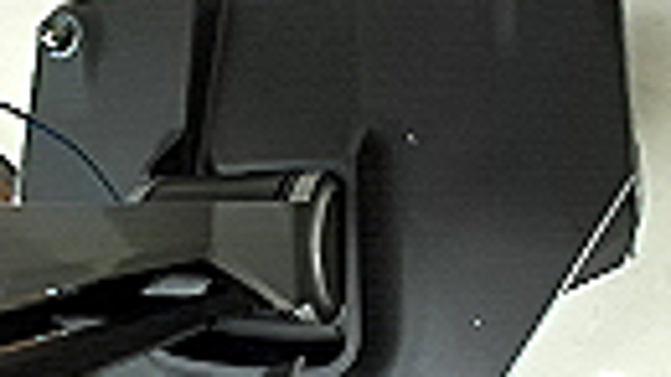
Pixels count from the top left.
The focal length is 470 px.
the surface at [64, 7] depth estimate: 58.0 centimetres
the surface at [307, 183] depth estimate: 35.2 centimetres
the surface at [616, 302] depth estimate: 60.6 centimetres
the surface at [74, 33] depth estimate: 56.3 centimetres
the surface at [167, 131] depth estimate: 50.6 centimetres
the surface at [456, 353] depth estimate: 36.8 centimetres
